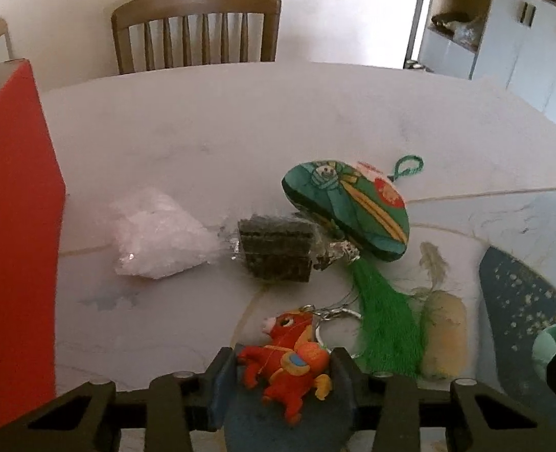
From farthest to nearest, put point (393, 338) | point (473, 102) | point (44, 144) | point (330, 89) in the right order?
1. point (473, 102)
2. point (330, 89)
3. point (44, 144)
4. point (393, 338)

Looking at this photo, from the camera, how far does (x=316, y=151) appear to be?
0.31 metres

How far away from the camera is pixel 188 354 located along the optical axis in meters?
0.17

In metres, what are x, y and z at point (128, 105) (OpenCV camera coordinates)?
(-0.153, -0.127, 0.361)

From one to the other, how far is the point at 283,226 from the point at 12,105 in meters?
0.16

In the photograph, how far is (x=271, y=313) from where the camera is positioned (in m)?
0.19

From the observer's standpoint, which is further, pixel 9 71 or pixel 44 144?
pixel 44 144

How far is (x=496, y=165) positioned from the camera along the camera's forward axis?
33.1cm

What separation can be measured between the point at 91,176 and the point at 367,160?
0.22 m

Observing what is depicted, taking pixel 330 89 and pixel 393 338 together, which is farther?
pixel 330 89

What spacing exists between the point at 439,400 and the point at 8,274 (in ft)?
0.54

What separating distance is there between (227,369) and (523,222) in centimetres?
26.9

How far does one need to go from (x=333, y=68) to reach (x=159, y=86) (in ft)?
0.72

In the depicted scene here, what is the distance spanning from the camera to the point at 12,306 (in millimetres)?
128

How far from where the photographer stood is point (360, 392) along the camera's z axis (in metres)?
0.10

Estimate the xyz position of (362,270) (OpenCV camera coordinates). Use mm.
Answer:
(47, 24, 208)

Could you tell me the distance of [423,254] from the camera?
231 mm

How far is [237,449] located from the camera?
5.47 inches

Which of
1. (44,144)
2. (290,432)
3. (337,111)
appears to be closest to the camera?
(290,432)

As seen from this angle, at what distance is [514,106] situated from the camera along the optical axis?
480 mm

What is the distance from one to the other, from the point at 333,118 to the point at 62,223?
25.5cm

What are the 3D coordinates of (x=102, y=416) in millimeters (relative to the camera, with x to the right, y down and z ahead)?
(-40, 42, 72)

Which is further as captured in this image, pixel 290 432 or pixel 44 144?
pixel 44 144
